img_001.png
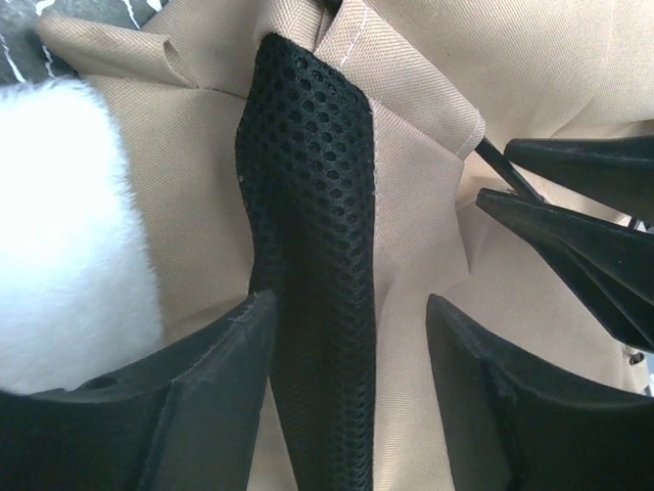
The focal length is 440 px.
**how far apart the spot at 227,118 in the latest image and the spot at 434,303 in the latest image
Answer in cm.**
9.1

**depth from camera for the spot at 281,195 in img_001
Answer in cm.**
12.6

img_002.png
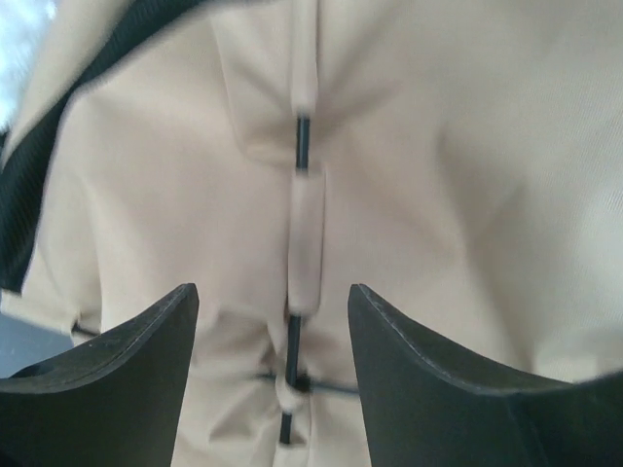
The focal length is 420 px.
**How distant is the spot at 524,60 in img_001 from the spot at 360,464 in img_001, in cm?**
17.6

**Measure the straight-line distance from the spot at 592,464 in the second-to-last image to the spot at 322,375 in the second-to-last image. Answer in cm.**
9.7

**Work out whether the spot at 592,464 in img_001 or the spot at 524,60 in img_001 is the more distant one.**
spot at 524,60 in img_001

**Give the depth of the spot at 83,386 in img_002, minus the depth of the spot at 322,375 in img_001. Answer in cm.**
-8.0

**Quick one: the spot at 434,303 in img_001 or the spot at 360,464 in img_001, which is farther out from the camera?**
spot at 360,464 in img_001

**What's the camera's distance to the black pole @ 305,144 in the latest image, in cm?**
18.9

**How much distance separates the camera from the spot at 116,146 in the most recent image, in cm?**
23.6

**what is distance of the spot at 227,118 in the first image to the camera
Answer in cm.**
15.0

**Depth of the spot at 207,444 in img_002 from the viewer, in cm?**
25.1

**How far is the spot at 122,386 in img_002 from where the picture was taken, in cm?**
7.2

